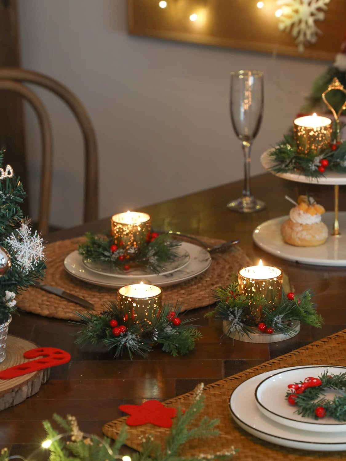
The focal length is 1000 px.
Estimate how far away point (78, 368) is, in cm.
121.4
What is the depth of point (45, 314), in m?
1.345
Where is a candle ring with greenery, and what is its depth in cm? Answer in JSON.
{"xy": [139, 330], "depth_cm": 123.4}
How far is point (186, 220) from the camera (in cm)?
174.2
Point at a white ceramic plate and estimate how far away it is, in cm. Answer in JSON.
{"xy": [159, 280], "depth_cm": 140.8}
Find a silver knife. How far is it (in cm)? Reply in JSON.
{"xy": [64, 294], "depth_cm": 138.4}
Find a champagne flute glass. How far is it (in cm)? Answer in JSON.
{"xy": [246, 127], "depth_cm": 181.1}
